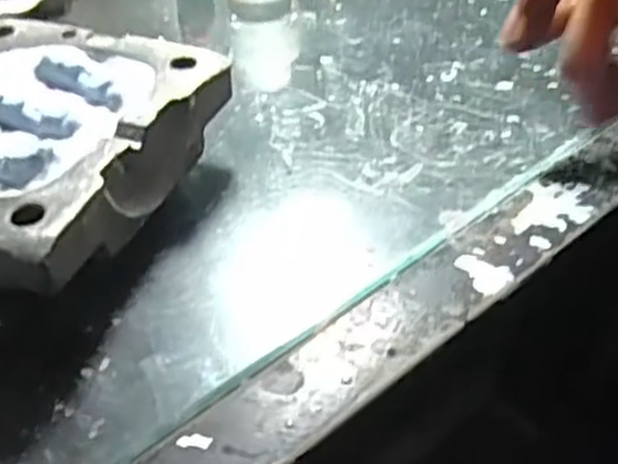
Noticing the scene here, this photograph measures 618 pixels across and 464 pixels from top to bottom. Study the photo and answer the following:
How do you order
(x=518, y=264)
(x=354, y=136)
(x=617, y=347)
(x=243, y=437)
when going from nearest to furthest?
1. (x=243, y=437)
2. (x=518, y=264)
3. (x=354, y=136)
4. (x=617, y=347)

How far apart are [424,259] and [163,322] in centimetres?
9.4

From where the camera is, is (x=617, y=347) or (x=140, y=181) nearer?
(x=140, y=181)

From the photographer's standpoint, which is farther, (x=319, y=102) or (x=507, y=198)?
(x=319, y=102)

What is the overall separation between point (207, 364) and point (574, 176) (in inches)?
6.49

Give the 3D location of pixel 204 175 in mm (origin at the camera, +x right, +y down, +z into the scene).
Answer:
(-43, -23, 337)

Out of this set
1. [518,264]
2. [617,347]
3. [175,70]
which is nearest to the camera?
[518,264]

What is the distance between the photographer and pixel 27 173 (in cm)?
27.2

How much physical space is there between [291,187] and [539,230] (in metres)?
0.096

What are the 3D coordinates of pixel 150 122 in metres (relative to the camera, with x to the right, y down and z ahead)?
(-0.056, -0.038, 0.294)

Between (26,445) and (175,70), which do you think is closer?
(26,445)

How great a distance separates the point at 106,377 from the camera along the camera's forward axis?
257 millimetres

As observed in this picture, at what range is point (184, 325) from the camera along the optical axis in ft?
0.894

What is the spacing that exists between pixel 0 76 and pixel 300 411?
18.1 cm

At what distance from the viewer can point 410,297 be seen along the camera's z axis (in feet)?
0.909

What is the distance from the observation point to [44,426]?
24.3 centimetres

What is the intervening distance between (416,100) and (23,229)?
0.622 feet

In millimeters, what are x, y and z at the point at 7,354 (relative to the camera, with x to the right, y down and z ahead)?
(-99, 41, 270)

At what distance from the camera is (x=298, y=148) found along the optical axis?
1.137ft

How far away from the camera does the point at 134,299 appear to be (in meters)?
0.282

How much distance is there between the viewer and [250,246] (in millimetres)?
300

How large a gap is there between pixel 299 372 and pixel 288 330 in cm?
1.8

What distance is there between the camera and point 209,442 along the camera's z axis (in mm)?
237
